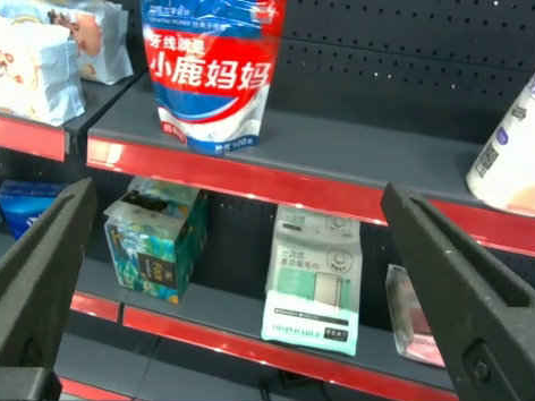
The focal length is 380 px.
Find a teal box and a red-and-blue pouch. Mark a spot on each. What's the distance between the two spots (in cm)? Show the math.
Teal box: at (153, 237), depth ~ 61.2 cm
Red-and-blue pouch: at (213, 68), depth ~ 38.6 cm
Offset across the image ~ 21.3 cm
Depth offset = 61.2 - 38.6 = 22.6 cm
Total distance = sqrt(offset across the image**2 + depth offset**2) = sqrt(21.3**2 + 22.6**2) = 31.1 cm
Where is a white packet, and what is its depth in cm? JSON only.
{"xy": [315, 278], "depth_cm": 69.2}
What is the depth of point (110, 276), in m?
0.757
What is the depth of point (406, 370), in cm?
66.5
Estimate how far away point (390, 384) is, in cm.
65.8
